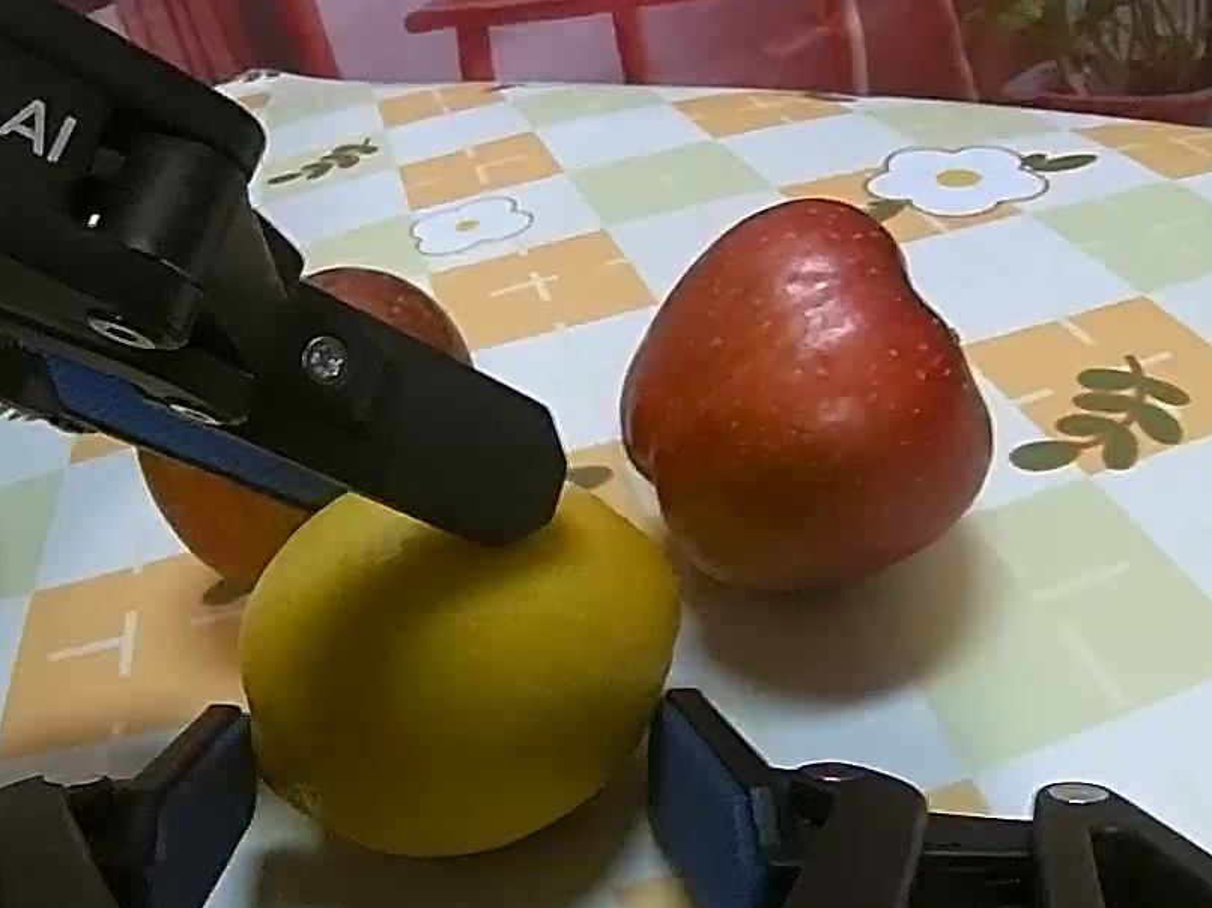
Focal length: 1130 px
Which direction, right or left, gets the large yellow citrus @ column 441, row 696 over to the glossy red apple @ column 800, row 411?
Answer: right
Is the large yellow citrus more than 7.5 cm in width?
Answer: Nope
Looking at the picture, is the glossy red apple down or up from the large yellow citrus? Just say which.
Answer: up
